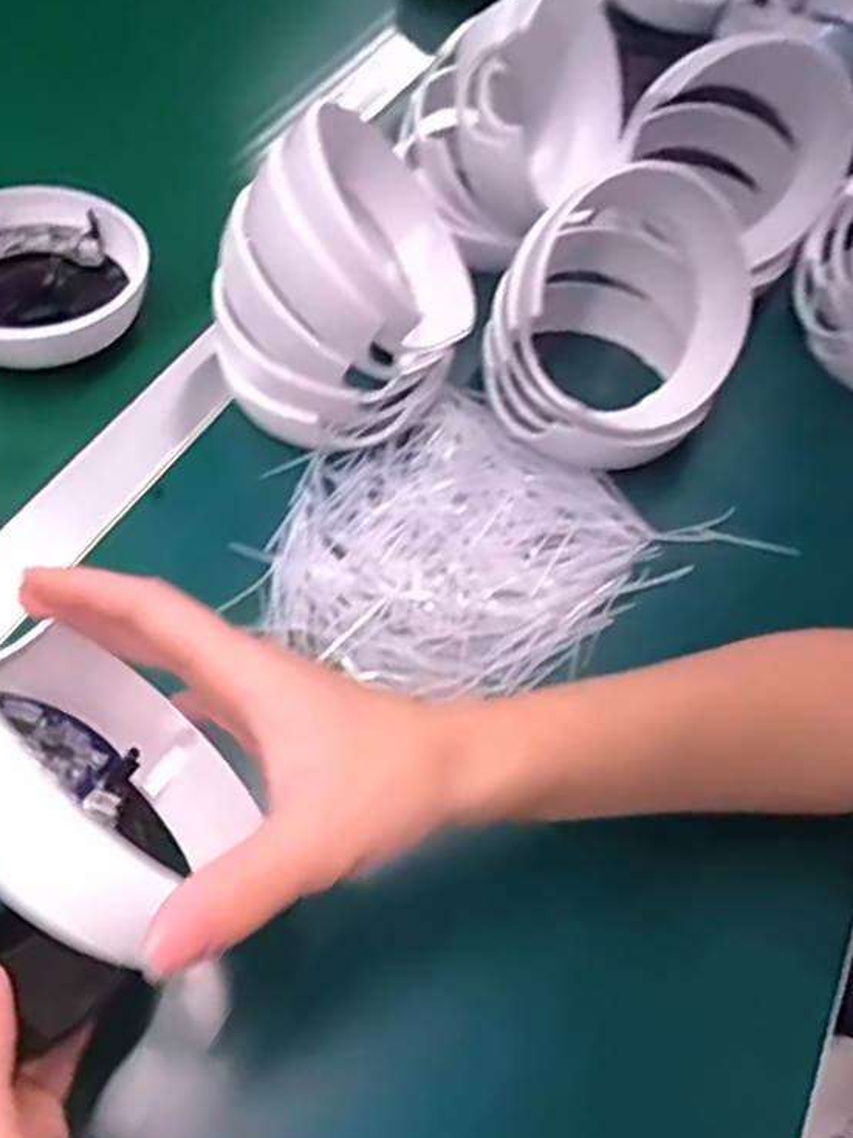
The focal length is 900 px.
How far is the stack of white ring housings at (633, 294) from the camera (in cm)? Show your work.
Edges: (625, 166), (625, 470)
Real size ≈ 14.8 cm
Apparent size = 470 - 166 = 304 px
Distance from the camera = focal length × real size / apparent size = 900 × 14.8 / 304 = 43.8 cm
